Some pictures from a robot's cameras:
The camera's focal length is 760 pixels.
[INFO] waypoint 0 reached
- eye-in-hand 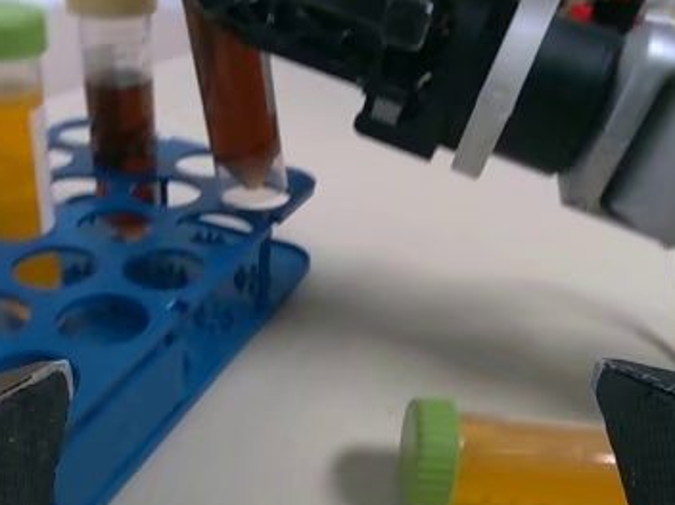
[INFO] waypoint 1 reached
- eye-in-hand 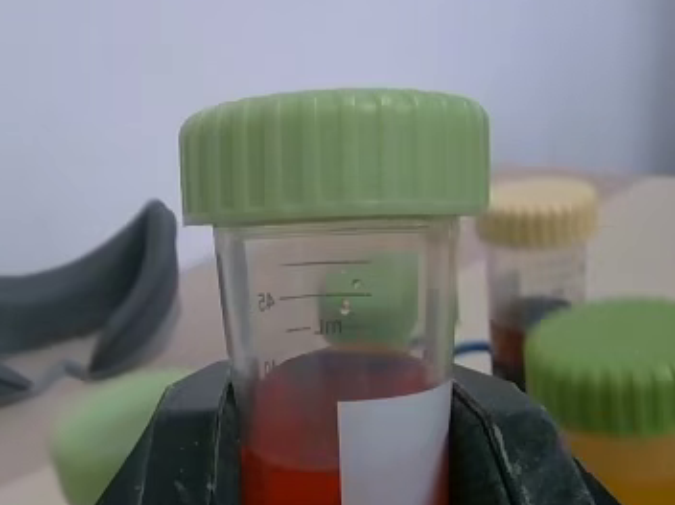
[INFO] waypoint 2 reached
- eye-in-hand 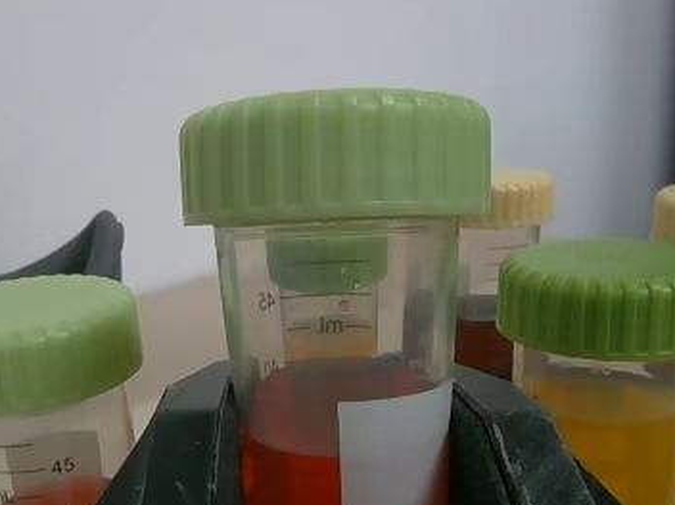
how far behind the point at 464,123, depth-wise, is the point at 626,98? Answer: 0.941 metres.
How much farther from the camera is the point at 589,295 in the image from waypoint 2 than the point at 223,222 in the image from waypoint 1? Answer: 0.045 metres.
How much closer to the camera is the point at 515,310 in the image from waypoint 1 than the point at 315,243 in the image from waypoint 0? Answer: 0.136 metres.
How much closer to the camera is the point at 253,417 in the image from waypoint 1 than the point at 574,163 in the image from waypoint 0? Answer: 0.167 metres.
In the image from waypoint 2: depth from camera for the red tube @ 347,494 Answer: 0.072 metres.
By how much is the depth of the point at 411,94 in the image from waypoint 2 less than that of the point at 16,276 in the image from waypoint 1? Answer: 0.414 metres.
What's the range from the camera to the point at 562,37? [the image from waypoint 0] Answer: 0.234 metres.
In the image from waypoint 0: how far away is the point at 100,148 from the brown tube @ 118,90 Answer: 0.025 metres.
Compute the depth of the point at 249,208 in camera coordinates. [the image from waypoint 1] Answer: 0.070 metres.
